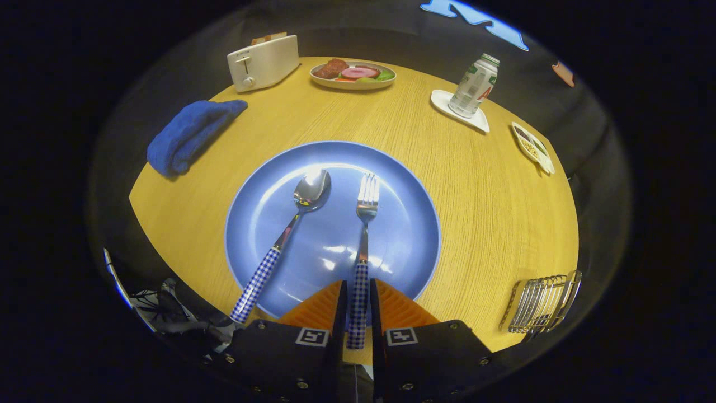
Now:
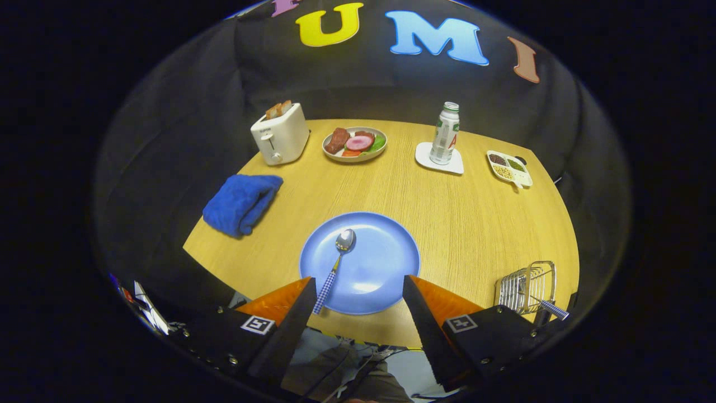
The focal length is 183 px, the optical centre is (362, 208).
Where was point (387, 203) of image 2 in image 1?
[388, 141]
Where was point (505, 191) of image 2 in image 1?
[531, 171]
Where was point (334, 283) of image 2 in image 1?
[278, 267]
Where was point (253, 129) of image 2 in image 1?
[230, 54]
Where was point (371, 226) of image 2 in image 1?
[359, 167]
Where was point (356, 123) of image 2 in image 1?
[359, 60]
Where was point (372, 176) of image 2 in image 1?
[370, 107]
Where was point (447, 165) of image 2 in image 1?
[470, 120]
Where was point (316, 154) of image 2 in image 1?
[299, 81]
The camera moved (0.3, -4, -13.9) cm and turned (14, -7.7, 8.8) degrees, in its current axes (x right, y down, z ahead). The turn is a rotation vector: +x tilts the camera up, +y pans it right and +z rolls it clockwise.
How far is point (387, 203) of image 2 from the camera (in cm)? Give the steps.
Match in image 1: (388, 141)
Lens distortion: too large to triangulate
Depth ≈ 38.6 cm
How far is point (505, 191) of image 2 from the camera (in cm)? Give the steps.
Match in image 1: (531, 171)
Lens distortion: too large to triangulate
Depth ≈ 36.9 cm
